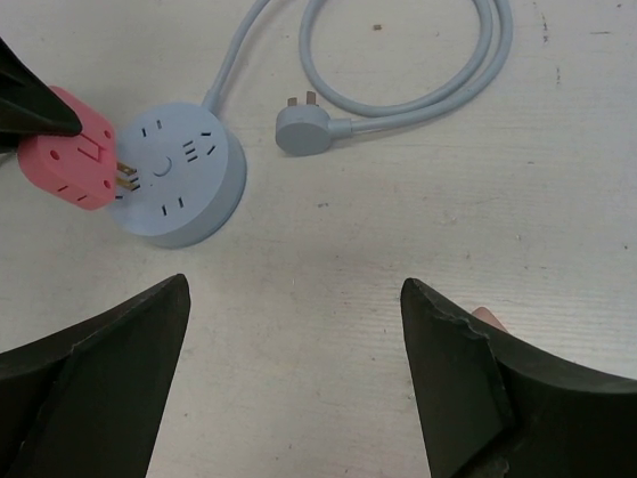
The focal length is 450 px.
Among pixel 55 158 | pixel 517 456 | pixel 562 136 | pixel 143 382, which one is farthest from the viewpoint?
pixel 562 136

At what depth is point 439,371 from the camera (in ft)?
0.35

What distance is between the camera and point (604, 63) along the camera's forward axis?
27.6 cm

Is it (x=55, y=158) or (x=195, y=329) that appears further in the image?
(x=195, y=329)

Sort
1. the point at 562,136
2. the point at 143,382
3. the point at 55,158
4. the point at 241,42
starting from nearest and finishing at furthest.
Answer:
1. the point at 143,382
2. the point at 55,158
3. the point at 562,136
4. the point at 241,42

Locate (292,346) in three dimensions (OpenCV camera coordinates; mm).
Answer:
(-16, 66, 275)

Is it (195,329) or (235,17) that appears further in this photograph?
(235,17)

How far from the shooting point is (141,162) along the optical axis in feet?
1.02

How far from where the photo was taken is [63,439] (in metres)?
0.07

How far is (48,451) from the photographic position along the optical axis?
0.234ft

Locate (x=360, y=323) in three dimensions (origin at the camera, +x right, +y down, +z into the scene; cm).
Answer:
(2.5, 5.0, 26.8)

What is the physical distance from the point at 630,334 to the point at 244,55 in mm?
318

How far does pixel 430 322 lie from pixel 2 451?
0.09 m

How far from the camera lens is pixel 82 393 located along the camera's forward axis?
0.267ft

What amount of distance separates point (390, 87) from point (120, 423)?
274mm

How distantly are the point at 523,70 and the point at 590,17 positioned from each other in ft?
0.18

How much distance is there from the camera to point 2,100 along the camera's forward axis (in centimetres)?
20.1

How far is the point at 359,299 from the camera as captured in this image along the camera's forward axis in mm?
273

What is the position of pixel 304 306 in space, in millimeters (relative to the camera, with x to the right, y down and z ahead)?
(-9, 42, 280)

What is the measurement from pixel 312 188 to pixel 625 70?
205mm

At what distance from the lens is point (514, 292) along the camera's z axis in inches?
9.90

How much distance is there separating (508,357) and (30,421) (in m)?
0.08
